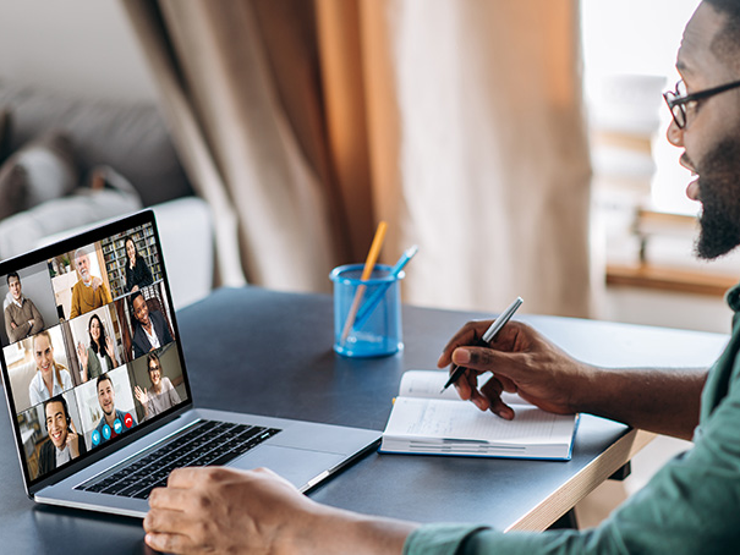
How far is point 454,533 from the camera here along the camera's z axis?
0.91 metres

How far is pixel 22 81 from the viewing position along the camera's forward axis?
3.45m

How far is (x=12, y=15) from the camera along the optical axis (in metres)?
3.37

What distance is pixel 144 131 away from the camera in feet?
9.58

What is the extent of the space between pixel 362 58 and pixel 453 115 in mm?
318

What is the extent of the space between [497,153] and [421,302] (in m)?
0.44

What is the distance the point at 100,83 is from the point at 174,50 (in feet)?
2.07

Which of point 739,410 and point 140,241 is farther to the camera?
point 140,241

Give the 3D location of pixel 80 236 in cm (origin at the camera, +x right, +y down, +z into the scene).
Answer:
(-33, -5, 116)

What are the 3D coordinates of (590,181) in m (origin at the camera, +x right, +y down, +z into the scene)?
(0.54, -0.24, 2.52)

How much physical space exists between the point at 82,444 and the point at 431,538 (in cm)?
45

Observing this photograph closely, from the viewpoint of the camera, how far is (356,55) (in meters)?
2.76

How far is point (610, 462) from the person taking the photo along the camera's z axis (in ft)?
4.03

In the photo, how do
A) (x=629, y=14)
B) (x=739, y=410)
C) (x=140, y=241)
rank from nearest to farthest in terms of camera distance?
1. (x=739, y=410)
2. (x=140, y=241)
3. (x=629, y=14)

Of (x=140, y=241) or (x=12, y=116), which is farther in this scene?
(x=12, y=116)

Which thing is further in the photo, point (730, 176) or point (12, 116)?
point (12, 116)

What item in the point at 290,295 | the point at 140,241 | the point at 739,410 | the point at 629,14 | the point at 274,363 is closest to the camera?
the point at 739,410

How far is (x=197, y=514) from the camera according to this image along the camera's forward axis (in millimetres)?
1019

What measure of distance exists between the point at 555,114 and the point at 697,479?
5.84 feet

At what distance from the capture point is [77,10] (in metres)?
3.25

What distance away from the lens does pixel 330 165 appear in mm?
2899

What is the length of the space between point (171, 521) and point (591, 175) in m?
1.74

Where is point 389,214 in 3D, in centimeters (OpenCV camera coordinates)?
(5, -17, 270)
